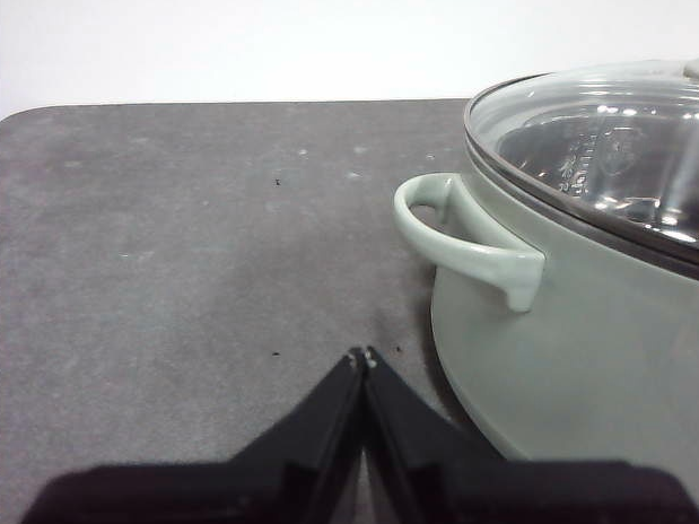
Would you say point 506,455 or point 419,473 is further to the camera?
point 506,455

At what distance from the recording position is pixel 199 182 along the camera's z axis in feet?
1.661

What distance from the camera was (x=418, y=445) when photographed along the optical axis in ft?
0.272

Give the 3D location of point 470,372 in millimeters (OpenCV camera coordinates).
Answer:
(56, 51, 235)

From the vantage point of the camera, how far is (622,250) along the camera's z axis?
153 mm

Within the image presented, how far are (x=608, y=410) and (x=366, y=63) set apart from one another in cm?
64.5

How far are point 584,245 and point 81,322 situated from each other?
29.7 centimetres

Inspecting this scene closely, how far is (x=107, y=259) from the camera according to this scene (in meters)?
0.390

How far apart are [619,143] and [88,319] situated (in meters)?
0.347

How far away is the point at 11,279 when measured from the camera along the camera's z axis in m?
0.366

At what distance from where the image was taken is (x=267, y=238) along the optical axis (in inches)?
16.41

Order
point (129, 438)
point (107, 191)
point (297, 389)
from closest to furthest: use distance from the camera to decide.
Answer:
point (129, 438) < point (297, 389) < point (107, 191)

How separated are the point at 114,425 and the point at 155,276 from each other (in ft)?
0.434

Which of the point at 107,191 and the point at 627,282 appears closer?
the point at 627,282

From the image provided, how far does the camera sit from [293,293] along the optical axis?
35.6 centimetres

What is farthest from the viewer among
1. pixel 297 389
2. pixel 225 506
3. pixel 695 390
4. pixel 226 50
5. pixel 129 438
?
pixel 226 50

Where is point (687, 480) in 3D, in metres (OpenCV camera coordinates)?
(0.110, 0.071, 0.165)

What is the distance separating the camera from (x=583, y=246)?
163 millimetres

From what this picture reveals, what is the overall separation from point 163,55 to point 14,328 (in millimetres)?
487

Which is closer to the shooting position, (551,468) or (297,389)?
(551,468)

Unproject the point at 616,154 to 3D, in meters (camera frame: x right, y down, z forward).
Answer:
(0.164, -0.067, 0.314)

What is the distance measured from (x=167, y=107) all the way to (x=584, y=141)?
57.0cm

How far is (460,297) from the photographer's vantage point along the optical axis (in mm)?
237
